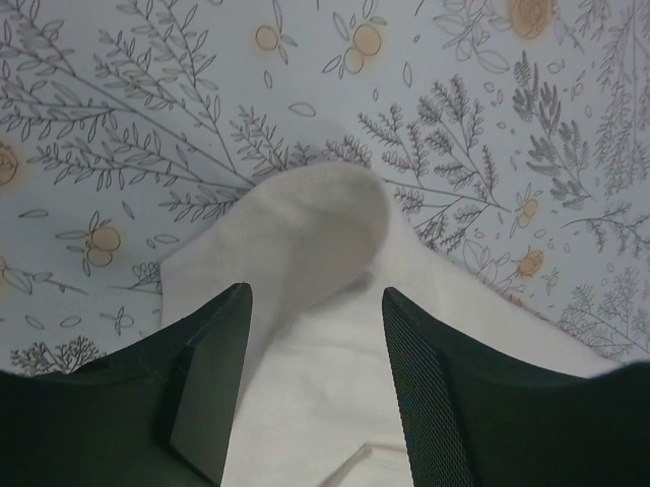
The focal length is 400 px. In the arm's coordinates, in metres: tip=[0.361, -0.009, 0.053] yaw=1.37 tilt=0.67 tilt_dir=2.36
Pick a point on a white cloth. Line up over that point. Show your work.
White cloth: at (319, 232)
Spot straight below the gripper: (285, 265)
Offset right in the image ≈ 0.015 m
Offset up in the image ≈ 0.014 m
Image right, in the arm's axes = (cos(yaw), sin(yaw)) = (cos(1.37), sin(1.37)) = (0.199, 0.980)
Image up, in the arm's axes = (-sin(yaw), cos(yaw)) = (-0.980, 0.199)
Move = offset right · image right + offset up · image up = 0.015 · (0.199, 0.980) + 0.014 · (-0.980, 0.199) = (-0.011, 0.017) m
Goal = tip + move = (0.361, -0.009) + (-0.011, 0.017) = (0.350, 0.008) m
Distance to move = √((-0.011)² + 0.017²) = 0.02025 m
Lined up before moving (within 0.02 m)? 0.02025 ≥ 0.02, so no
